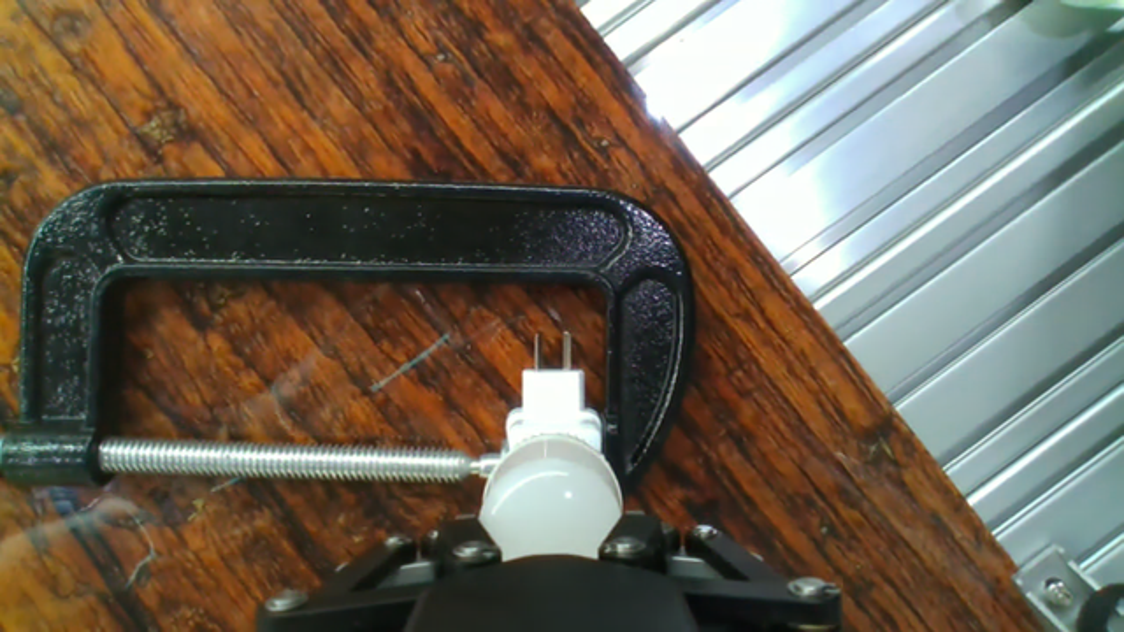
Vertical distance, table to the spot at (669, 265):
18 millimetres
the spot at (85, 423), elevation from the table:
21 millimetres
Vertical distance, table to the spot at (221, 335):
0 millimetres
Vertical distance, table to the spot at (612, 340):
17 millimetres
